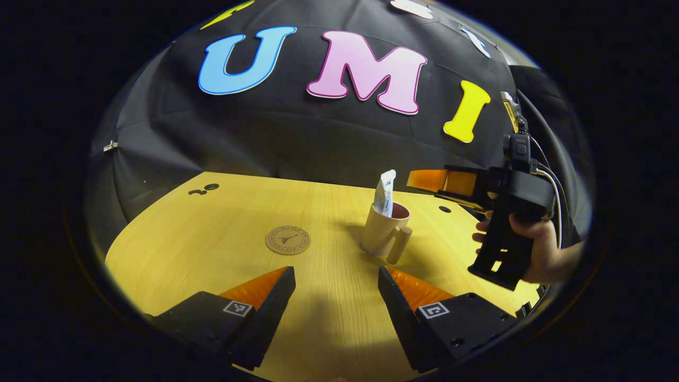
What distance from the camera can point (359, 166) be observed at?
575 mm

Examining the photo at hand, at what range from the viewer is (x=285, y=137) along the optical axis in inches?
18.91

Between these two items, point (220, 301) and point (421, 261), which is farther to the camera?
point (421, 261)

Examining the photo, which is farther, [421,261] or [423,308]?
[421,261]

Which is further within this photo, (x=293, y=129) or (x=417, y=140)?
(x=417, y=140)

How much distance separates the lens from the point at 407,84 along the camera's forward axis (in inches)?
15.69

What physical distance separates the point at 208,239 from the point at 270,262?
143 millimetres

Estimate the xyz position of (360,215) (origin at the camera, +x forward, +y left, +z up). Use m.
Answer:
(0.450, -0.057, -0.063)

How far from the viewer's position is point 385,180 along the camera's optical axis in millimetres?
276

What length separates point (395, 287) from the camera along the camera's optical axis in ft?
0.345

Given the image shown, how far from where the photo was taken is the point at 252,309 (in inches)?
2.62

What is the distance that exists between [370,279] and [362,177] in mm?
430

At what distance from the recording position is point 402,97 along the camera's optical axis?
42.6cm

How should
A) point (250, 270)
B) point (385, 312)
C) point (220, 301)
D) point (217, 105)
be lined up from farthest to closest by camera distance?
point (217, 105) > point (250, 270) > point (385, 312) > point (220, 301)

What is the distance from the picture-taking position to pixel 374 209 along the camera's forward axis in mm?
281

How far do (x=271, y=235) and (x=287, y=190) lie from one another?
0.229m

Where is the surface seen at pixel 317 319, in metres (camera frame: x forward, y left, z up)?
(0.162, 0.028, -0.183)

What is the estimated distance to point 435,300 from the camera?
0.259 feet

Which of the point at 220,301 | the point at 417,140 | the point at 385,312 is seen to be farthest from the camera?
the point at 417,140

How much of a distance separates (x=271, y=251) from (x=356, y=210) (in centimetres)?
26.8

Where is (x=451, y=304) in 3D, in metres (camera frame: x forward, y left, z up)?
(0.062, -0.066, -0.073)

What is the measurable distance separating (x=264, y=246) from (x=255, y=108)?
0.436 m

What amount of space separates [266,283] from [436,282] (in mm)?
271
